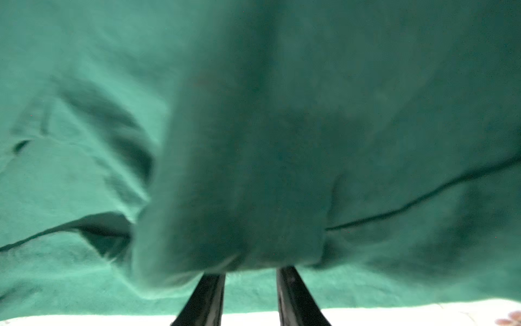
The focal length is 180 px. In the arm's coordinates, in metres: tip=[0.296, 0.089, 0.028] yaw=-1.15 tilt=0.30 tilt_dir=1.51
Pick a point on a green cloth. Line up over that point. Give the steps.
Green cloth: at (382, 152)
Where the gripper would land: (257, 237)
Offset right in the picture ≈ 0.056 m
Offset up in the picture ≈ 0.055 m
Picture right, in the arm's axes = (cos(yaw), sin(yaw)) = (cos(-1.15), sin(-1.15)) = (0.408, -0.913)
Picture up, in the arm's axes = (-sin(yaw), cos(yaw)) = (0.913, 0.408)
Move = offset right · picture right + offset up · picture up = 0.056 · (0.408, -0.913) + 0.055 · (0.913, 0.408) = (0.073, -0.029) m
Target = tip + move = (0.296, 0.089) + (0.073, -0.029) = (0.369, 0.060) m
Distance to move = √(0.073² + (-0.029)²) = 0.079 m
Lined up before moving (within 0.02 m)? 0.079 ≥ 0.02, so no
